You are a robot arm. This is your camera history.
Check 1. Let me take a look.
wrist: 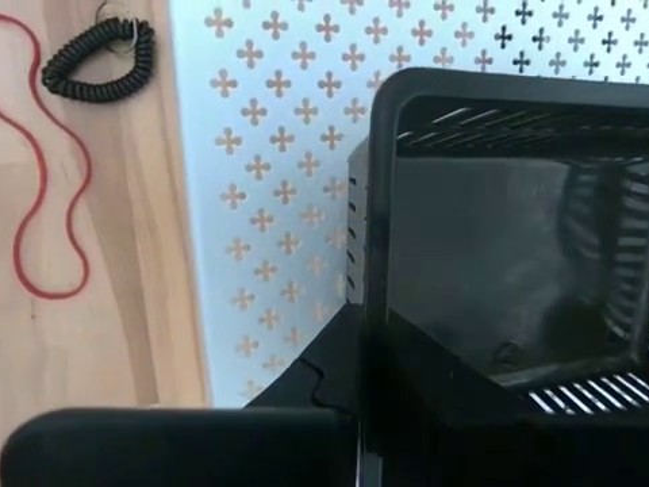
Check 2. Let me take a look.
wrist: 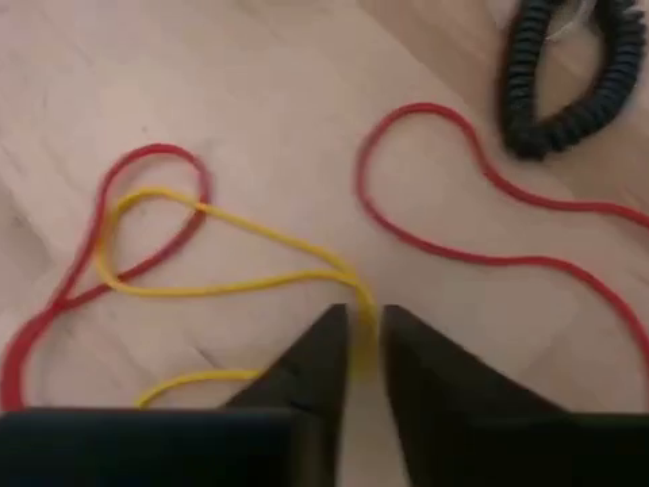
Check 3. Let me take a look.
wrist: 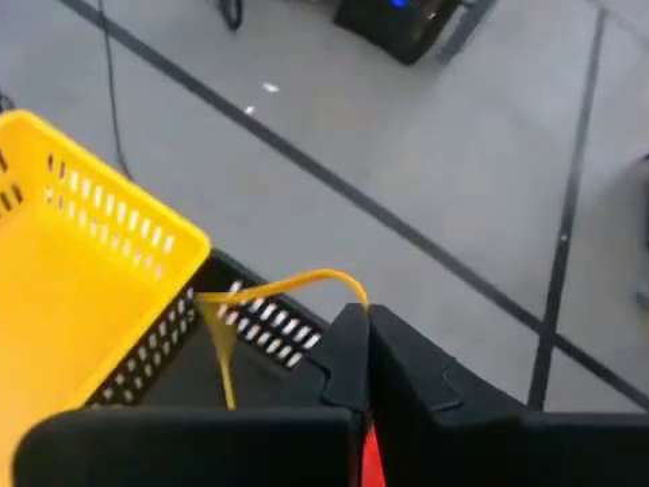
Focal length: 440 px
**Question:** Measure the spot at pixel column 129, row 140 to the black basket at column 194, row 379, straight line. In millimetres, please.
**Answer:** Approx. 1361 millimeters

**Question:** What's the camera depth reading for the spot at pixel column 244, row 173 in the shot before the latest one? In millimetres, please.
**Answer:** Approx. 120 millimeters

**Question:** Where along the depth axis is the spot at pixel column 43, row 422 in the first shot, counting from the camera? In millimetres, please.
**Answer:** Approx. 35 millimeters

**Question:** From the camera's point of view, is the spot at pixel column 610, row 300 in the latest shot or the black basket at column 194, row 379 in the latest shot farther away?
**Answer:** The spot at pixel column 610, row 300 in the latest shot

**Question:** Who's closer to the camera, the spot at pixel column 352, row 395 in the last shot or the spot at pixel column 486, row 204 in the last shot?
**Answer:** The spot at pixel column 352, row 395 in the last shot

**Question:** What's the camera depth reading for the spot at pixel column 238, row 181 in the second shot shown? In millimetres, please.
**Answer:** Approx. 120 millimeters

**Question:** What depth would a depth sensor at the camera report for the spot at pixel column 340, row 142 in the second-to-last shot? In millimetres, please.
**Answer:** Approx. 120 millimeters

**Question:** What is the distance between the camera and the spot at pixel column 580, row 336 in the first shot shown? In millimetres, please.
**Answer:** Approx. 178 millimeters

